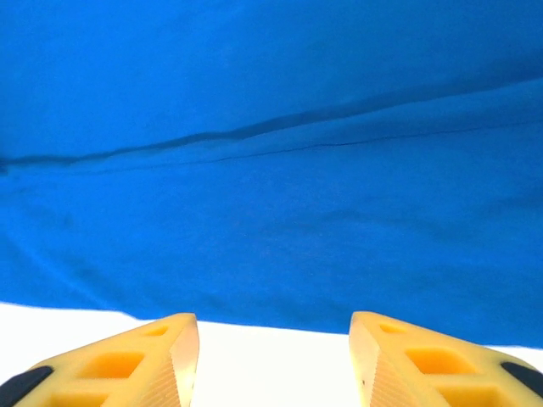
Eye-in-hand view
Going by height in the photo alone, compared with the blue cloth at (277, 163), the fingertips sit lower.
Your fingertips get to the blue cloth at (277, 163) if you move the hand 0.4 cm right, 0.8 cm up and 11.7 cm forward.
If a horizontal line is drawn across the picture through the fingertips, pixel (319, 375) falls below it.
